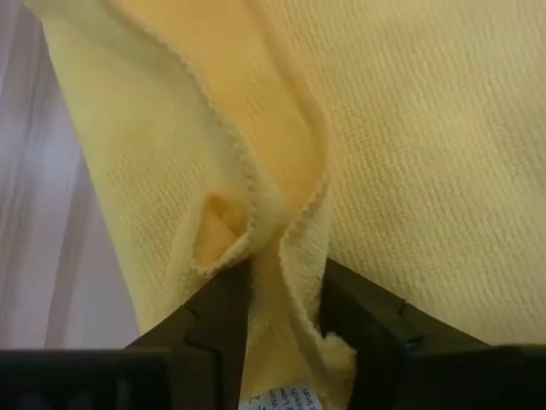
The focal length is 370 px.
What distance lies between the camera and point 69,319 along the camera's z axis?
0.421 feet

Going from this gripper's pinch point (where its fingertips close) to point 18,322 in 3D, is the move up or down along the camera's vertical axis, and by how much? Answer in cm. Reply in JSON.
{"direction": "down", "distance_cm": 2.6}

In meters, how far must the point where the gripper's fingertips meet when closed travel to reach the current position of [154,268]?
0.042

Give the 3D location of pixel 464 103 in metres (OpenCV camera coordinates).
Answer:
(0.055, -0.029, 0.111)

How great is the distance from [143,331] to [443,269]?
0.303ft

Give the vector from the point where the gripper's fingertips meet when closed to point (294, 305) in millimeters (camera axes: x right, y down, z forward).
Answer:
(3, 6, -17)

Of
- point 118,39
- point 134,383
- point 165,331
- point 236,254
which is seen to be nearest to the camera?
point 134,383

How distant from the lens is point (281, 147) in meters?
0.115

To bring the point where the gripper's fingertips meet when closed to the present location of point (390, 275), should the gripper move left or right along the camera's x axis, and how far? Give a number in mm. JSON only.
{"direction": "right", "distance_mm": 31}

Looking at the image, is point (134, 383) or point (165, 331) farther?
point (165, 331)

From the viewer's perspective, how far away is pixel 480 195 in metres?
0.107

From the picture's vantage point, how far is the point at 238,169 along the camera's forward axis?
11.1 cm

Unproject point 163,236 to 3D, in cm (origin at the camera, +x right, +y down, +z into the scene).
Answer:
(-3.6, 1.0, 11.8)

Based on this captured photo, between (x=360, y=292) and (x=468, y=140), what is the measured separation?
0.193 ft

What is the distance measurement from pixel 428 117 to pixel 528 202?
1.38 inches

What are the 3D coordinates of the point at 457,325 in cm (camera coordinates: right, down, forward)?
(5.0, 3.3, 10.5)

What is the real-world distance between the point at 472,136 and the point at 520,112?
0.045ft

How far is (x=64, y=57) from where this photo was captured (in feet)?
0.427

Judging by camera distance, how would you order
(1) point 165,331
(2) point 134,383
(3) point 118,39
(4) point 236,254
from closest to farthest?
(2) point 134,383 → (1) point 165,331 → (4) point 236,254 → (3) point 118,39

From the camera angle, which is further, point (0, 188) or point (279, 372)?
point (0, 188)

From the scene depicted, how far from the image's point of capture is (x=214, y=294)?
3.10 inches

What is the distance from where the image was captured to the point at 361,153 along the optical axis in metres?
0.113

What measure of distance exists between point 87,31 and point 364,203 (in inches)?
4.47

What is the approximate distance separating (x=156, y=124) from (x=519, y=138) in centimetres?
11.0

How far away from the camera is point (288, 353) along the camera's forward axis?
10.6cm

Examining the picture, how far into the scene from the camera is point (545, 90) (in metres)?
0.107
